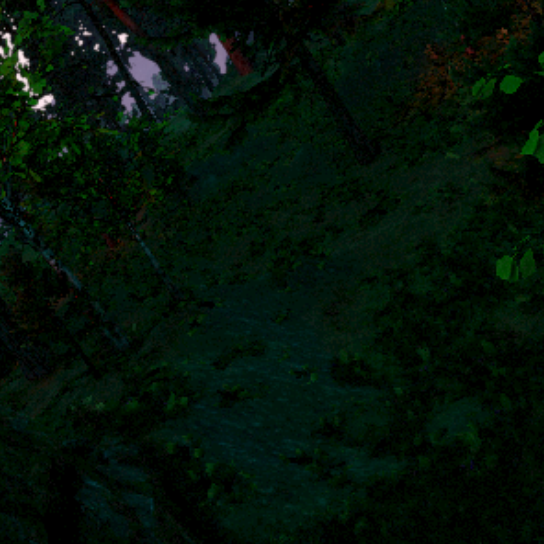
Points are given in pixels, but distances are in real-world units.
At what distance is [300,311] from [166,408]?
21.8ft

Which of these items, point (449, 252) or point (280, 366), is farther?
point (449, 252)

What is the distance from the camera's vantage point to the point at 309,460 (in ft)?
30.8

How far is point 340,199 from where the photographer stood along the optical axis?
21.8 m

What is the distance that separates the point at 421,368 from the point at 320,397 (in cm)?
208

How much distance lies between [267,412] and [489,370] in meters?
3.90

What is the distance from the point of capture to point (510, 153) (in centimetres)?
1702

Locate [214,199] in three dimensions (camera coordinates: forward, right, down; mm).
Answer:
(28058, -2910, -3575)

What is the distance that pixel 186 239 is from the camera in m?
26.0

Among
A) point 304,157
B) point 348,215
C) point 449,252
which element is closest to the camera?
point 449,252

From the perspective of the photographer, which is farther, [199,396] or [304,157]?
[304,157]

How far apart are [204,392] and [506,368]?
519cm

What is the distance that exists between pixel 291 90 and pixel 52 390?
1942cm

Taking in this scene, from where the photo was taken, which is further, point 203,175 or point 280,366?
point 203,175

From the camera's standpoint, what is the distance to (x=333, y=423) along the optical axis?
426 inches

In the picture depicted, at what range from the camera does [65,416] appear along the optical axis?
13264 millimetres

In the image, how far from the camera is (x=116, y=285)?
2323 centimetres

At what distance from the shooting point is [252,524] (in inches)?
311

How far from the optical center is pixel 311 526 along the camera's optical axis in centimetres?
785

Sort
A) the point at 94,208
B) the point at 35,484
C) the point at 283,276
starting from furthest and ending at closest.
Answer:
the point at 94,208 > the point at 283,276 > the point at 35,484

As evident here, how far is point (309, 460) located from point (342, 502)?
1321 millimetres

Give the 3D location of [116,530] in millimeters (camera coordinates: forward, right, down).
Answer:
(6241, -1657, 2671)

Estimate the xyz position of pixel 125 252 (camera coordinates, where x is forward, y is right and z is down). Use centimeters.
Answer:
(2644, -682, -94)
